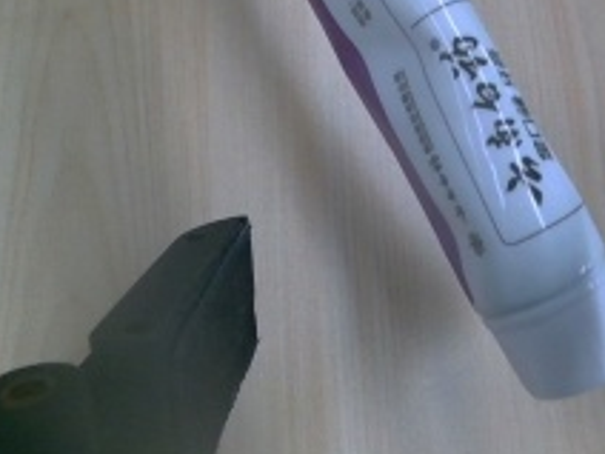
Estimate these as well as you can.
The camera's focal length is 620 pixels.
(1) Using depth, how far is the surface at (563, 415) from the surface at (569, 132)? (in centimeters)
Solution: 8.9 centimeters
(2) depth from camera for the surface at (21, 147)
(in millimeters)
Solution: 181 millimeters
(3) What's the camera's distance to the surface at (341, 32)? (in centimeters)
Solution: 12.5 centimeters
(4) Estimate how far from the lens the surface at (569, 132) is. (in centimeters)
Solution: 19.1 centimeters
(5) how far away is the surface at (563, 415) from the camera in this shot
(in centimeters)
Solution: 17.8 centimeters
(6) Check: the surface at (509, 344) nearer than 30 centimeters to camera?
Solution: Yes
